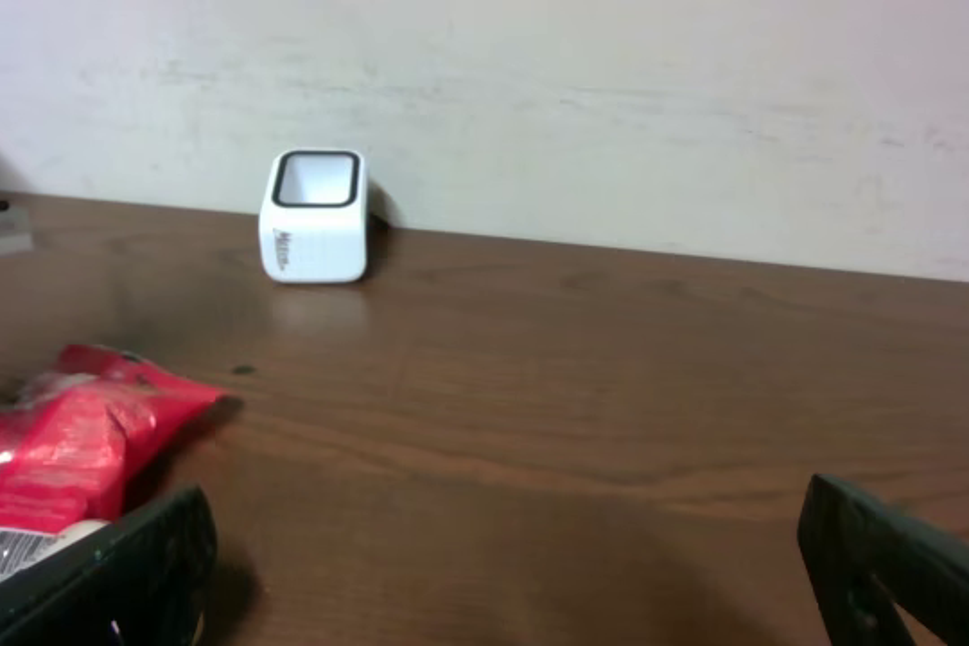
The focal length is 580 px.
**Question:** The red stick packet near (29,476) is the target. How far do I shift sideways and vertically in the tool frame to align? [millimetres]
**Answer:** 214 to the left, 102 down

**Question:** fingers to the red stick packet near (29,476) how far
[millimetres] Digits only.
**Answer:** 273

